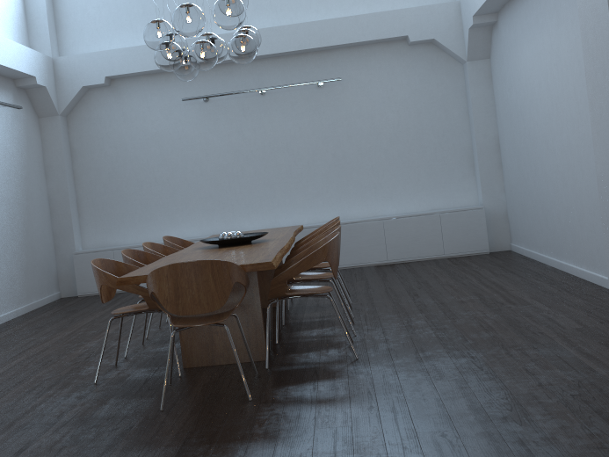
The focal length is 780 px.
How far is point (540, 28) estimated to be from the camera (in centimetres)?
789

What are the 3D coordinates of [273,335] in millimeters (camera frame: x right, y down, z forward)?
(-252, 866, 6358)

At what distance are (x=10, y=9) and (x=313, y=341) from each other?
6835 mm

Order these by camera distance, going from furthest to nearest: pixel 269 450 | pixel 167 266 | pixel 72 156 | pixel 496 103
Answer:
pixel 72 156, pixel 496 103, pixel 167 266, pixel 269 450

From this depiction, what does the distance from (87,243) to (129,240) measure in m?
0.62

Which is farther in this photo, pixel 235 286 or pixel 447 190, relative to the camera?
pixel 447 190

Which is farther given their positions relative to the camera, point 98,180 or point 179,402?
point 98,180

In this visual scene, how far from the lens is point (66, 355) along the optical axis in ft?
21.1

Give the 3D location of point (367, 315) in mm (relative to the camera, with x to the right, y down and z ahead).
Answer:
(543, 747, 6825)

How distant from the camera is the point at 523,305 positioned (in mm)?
6503

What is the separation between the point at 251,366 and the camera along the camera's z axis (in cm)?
534

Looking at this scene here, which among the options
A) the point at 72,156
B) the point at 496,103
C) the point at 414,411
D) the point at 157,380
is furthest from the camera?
the point at 72,156

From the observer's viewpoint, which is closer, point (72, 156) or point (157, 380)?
point (157, 380)

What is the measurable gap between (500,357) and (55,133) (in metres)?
7.72

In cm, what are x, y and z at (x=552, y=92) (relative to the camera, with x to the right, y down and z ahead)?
(242, -133, 778)

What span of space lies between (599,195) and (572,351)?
1.52m

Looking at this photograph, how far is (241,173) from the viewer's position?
35.7 feet

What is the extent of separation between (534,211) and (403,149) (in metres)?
2.32

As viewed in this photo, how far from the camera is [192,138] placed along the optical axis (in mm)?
10890

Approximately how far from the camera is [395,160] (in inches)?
425

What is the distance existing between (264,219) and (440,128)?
2726mm

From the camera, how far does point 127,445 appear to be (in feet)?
12.7

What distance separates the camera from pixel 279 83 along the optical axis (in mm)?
10790
